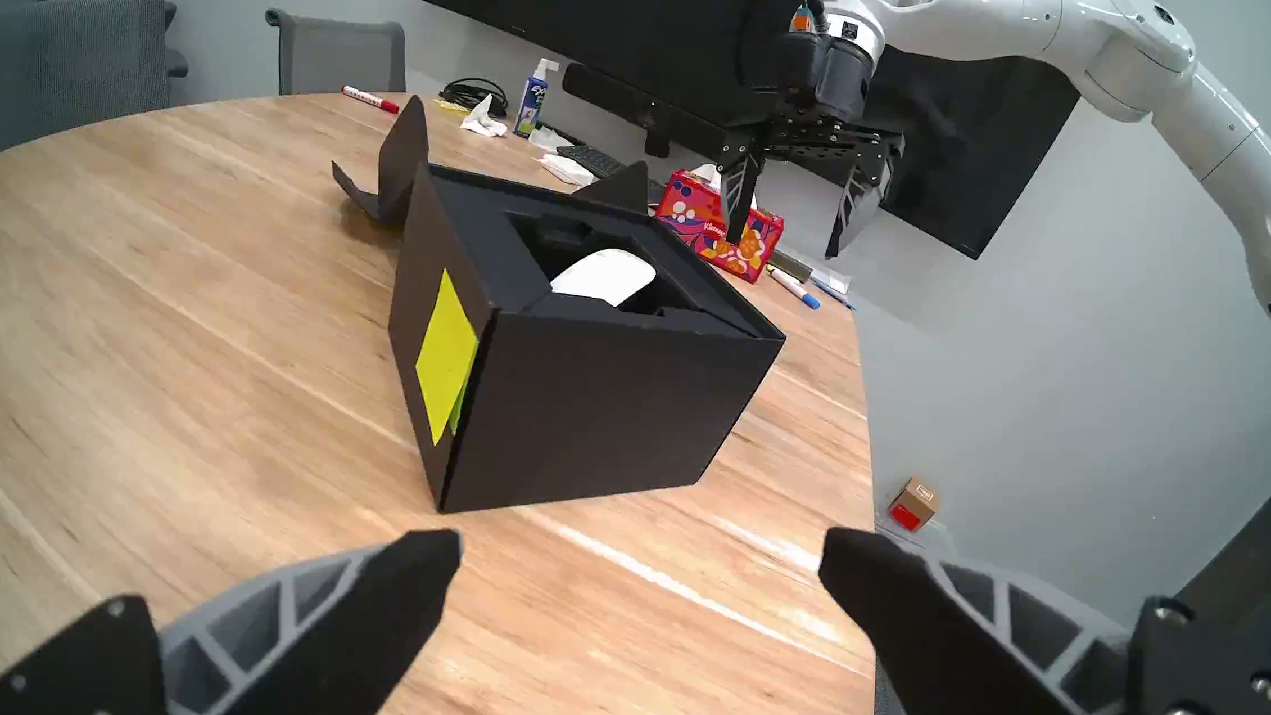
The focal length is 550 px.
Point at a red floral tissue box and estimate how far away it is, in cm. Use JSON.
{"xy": [688, 207], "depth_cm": 99.8}
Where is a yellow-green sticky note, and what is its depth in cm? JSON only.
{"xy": [449, 347], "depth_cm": 31.0}
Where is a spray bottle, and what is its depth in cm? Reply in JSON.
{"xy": [534, 91], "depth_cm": 123.1}
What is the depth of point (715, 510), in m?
0.46
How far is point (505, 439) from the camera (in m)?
0.33
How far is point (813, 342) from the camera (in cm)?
90.8
